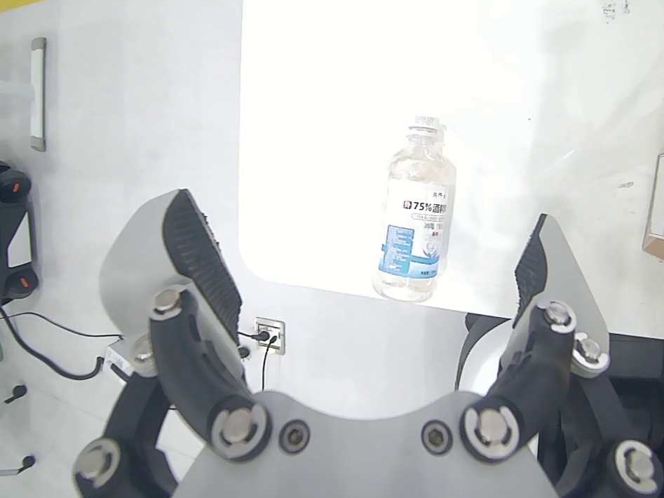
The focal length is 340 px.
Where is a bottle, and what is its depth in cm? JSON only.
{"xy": [414, 243], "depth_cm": 31.3}
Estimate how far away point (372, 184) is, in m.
0.383
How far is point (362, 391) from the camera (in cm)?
104.9
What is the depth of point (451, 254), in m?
0.366
